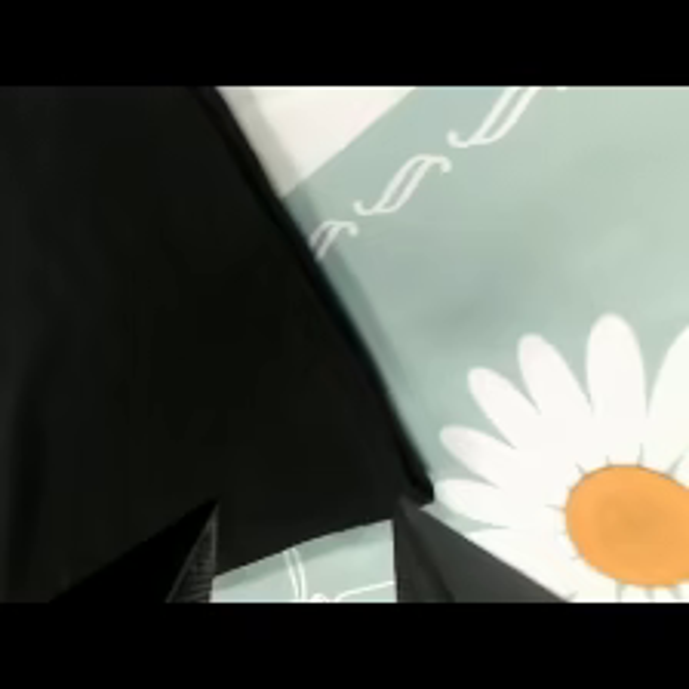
Comparing the spot at (622,426) and the spot at (112,432), the smaller distance from the camera belongs to the spot at (622,426).
From the spot at (247,527) to the spot at (112,432) it is 8 centimetres.
The spot at (133,235) and the spot at (493,582) sit about 20 centimetres from each other.
Between the spot at (247,527) and the spot at (665,275), the one that comes first in depth is the spot at (665,275).
Weighing the spot at (133,235) against the spot at (493,582) for camera distance, the nearer is the spot at (493,582).
distance from the spot at (665,275) to the spot at (23,173) is roughly 25 centimetres
The depth of the spot at (23,173) is 30 centimetres.
